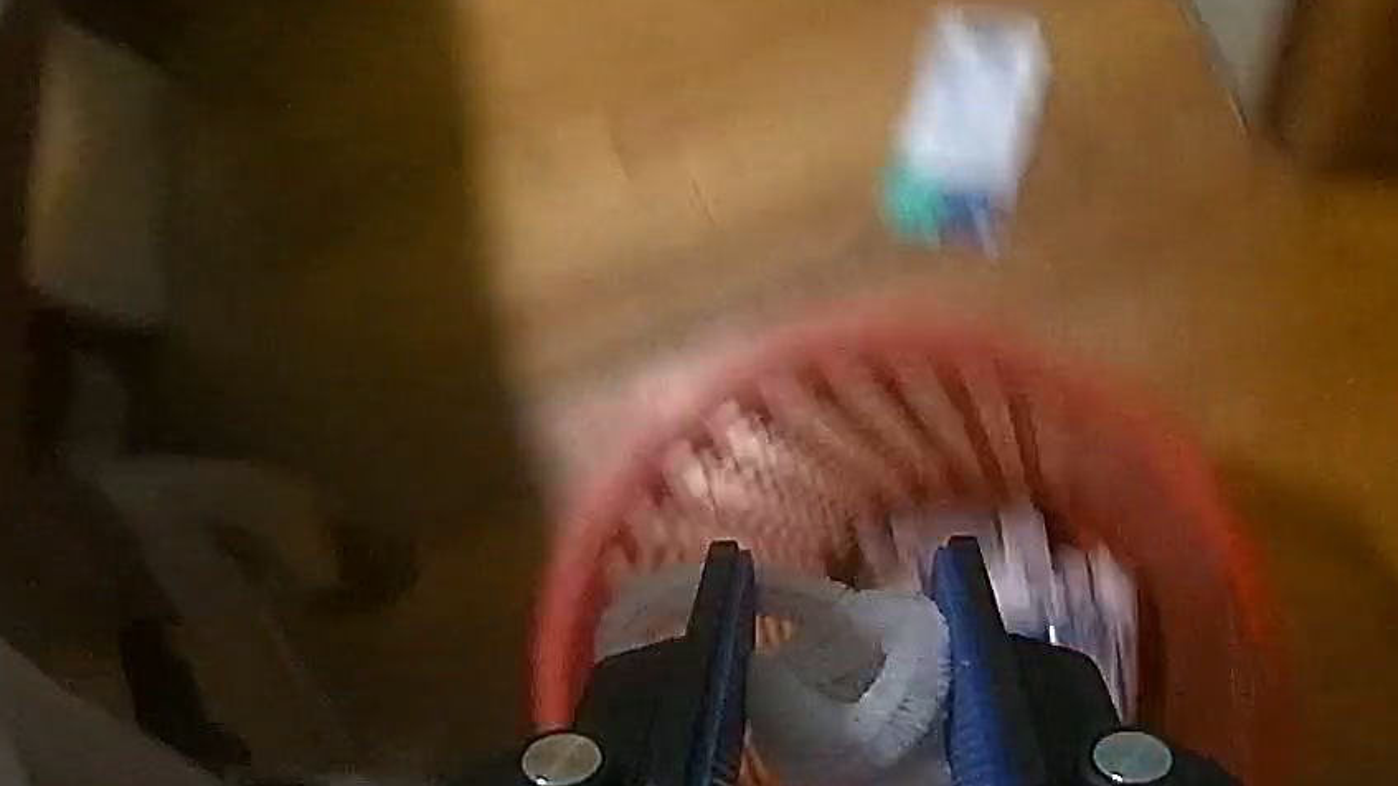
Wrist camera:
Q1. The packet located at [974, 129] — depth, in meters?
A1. 0.673 meters.

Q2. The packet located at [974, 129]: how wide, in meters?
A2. 0.092 meters.

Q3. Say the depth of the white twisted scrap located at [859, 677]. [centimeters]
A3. 12.4 centimeters.

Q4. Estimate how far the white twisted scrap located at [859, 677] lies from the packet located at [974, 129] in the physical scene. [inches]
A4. 23.0 inches.

